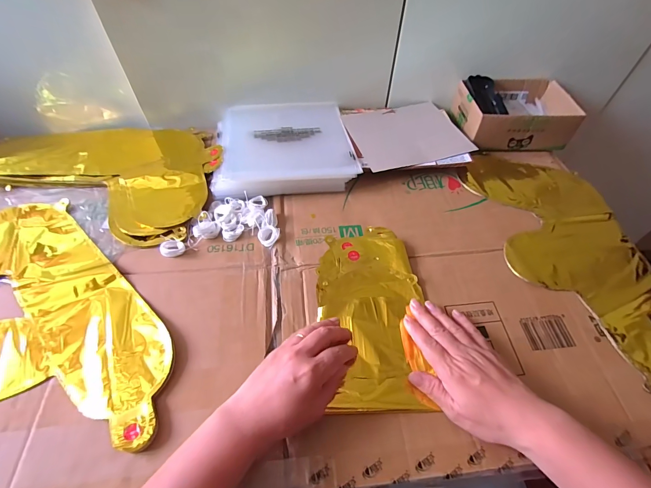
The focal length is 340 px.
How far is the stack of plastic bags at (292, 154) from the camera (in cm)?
57.6
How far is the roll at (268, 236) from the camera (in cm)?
46.9
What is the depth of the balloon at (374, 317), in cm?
41.3
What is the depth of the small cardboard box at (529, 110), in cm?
61.2
